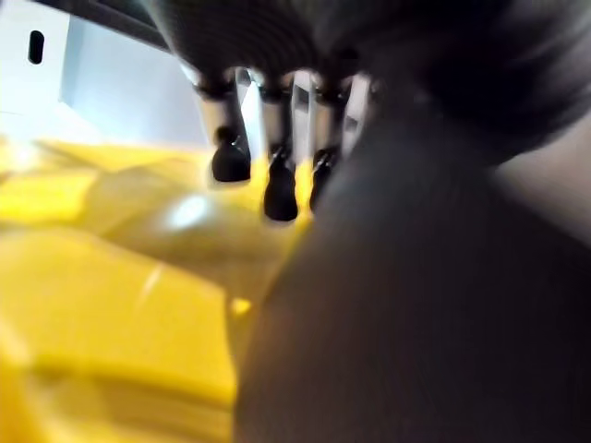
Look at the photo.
> Depth to the surface at x=7, y=239, please. I need it in millimeters.
98 mm
> Depth to the surface at x=439, y=115, please. I need it in millimeters.
65 mm
> Depth to the surface at x=450, y=346, please. I need it in millimeters.
44 mm
> Depth to the surface at x=12, y=230, please. I need it in millimeters.
100 mm
> Depth to the surface at x=240, y=162, please. I need it in millimeters.
99 mm
> Depth to the surface at x=289, y=391, please. I need it in millimeters.
46 mm
> how far away is the surface at x=85, y=195 from the camera in this shot
I need it in millimeters.
115 mm
> So how far is the surface at x=289, y=391 from the surface at x=240, y=162 (millimeters)?
76 mm
